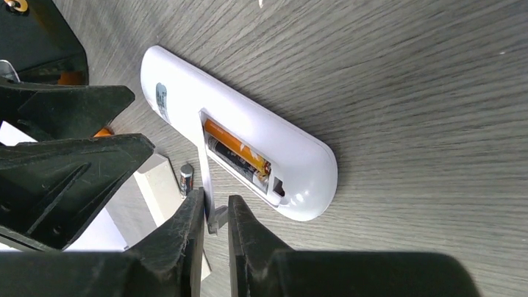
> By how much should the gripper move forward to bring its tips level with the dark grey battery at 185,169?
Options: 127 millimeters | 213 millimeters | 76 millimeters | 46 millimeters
76 millimeters
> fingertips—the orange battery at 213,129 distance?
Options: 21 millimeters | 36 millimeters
36 millimeters
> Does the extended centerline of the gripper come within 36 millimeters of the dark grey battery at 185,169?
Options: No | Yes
No
